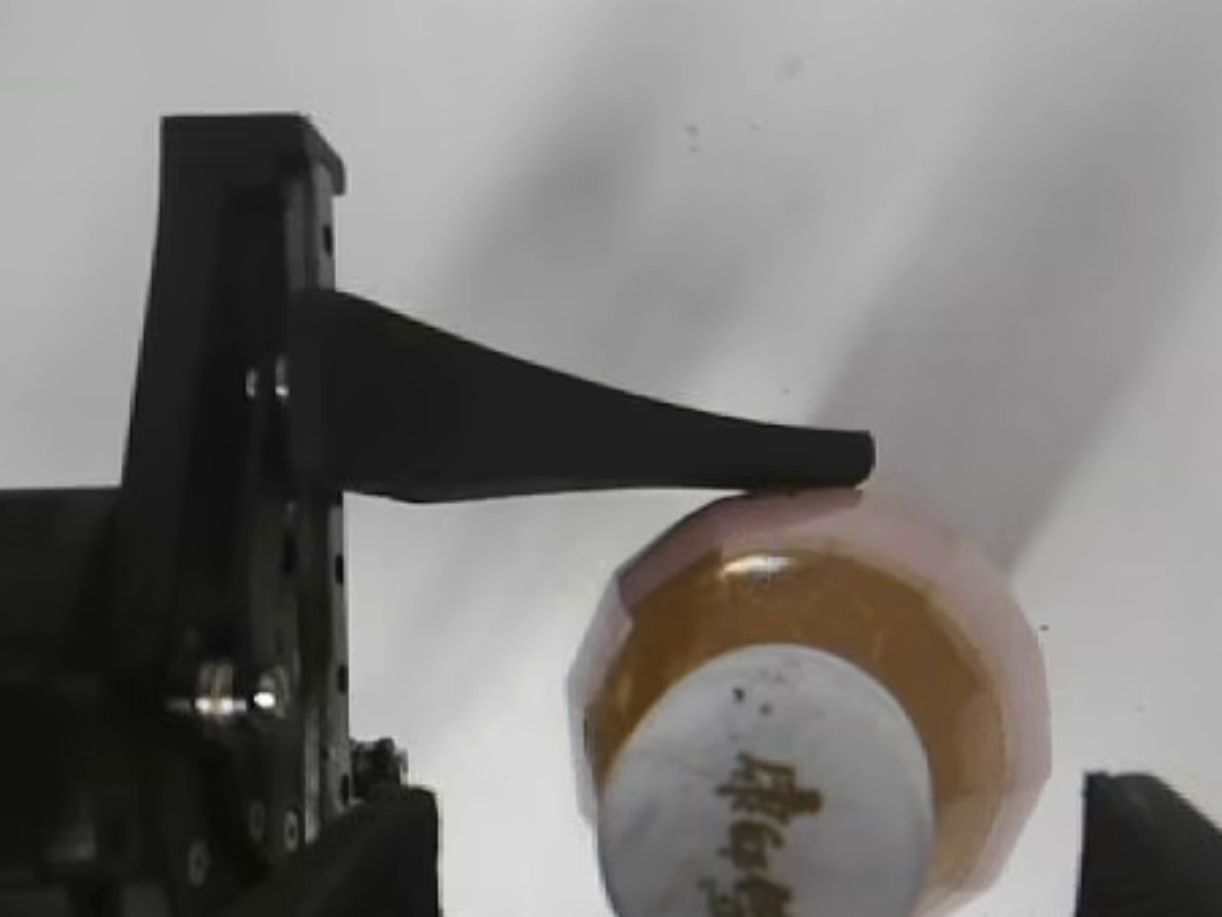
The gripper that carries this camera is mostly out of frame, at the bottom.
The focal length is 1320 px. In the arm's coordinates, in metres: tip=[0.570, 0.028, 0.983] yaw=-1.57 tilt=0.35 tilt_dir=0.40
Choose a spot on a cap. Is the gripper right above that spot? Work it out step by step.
Cap: pixel (769, 834)
Spot straight below the gripper: (762, 877)
Offset right in the image: about 0.001 m
Offset up in the image: about 0.006 m
Image right, in the arm's axes = (cos(yaw), sin(yaw)) = (cos(-1.57), sin(-1.57)) = (0.001, -1.000)
Image up, in the arm's axes = (-sin(yaw), cos(yaw)) = (1.000, 0.001)
Move = offset right * image right + offset up * image up = 0.001 * (0.001, -1.000) + 0.006 * (1.000, 0.001) = (0.006, -0.001) m
New position = tip + move = (0.570, 0.028) + (0.006, -0.001) = (0.576, 0.027) m
Length of the move = sqrt(0.006^2 + (-0.001)^2) = 0.006 m
Lined up (within 0.02 m)? 0.006 < 0.02, so yes
